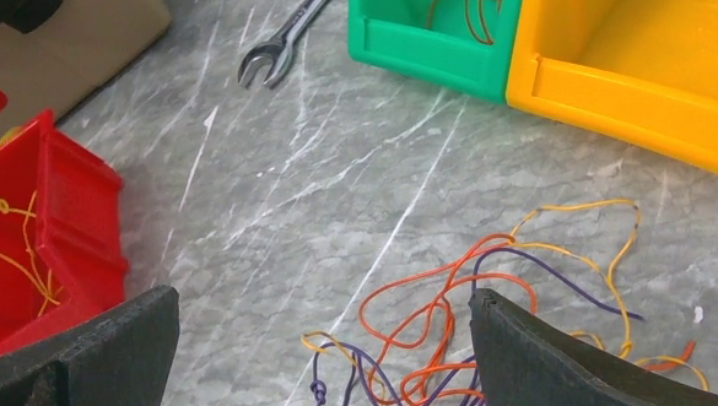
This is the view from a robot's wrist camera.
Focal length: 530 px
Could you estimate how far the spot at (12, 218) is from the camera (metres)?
0.461 m.

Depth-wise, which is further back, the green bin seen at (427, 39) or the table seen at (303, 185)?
The table.

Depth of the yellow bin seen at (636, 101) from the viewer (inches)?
9.7 in.

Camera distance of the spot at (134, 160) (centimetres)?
46.9 cm.

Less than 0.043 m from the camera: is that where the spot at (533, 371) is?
No.

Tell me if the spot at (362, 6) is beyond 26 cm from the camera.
Yes.

